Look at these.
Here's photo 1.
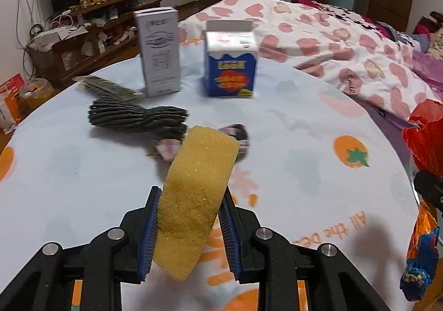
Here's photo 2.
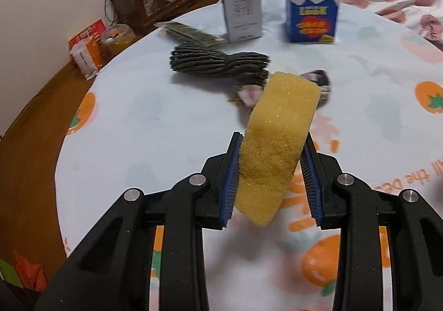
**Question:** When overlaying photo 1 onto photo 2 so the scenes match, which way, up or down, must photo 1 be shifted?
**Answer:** up

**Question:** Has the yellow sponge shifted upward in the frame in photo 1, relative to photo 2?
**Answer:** no

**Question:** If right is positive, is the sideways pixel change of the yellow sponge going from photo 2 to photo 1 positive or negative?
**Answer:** negative

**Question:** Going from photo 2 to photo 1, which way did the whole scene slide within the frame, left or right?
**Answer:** left

